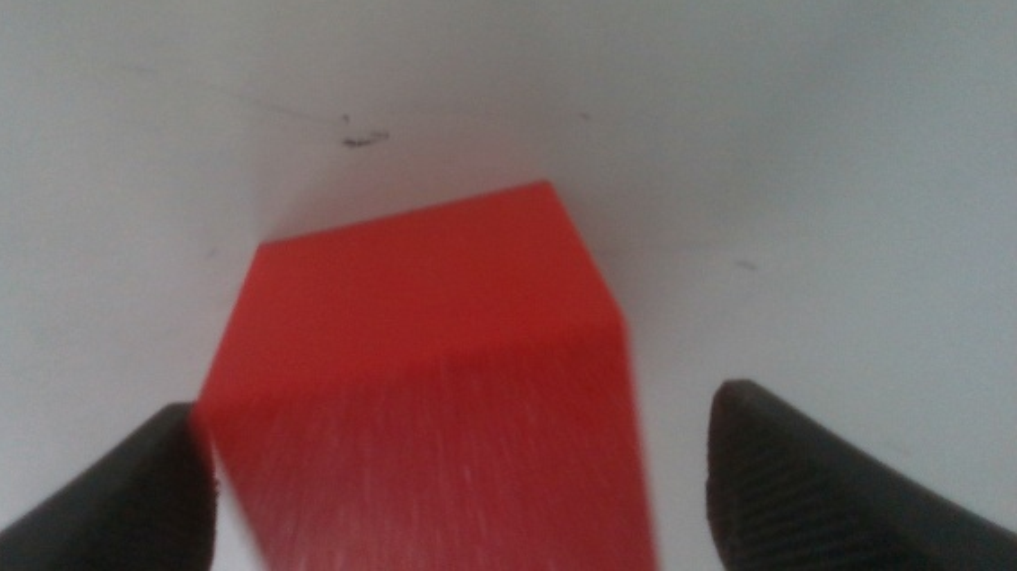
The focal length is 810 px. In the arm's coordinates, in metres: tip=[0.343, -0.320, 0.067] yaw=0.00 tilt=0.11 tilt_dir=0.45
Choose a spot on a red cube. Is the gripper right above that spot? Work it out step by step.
Red cube: pixel (442, 376)
Spot straight below the gripper: (476, 446)
Offset right in the picture ≈ -0.005 m
Offset up in the picture ≈ 0.021 m
Picture right, in the arm's axes = (cos(yaw), sin(yaw)) = (cos(0.00), sin(0.00)) = (1.000, 0.000)
Picture up, in the arm's axes = (-sin(yaw), cos(yaw)) = (0.000, 1.000)
Move = offset right × picture right + offset up × picture up = -0.005 × (1.000, 0.000) + 0.021 × (0.000, 1.000) = (-0.005, 0.021) m
New position = tip + move = (0.343, -0.320) + (-0.005, 0.021) = (0.338, -0.299) m
Length of the move = √((-0.005)² + 0.021²) = 0.022 m
Lined up (within 0.02 m)? 0.022 ≥ 0.02, so no
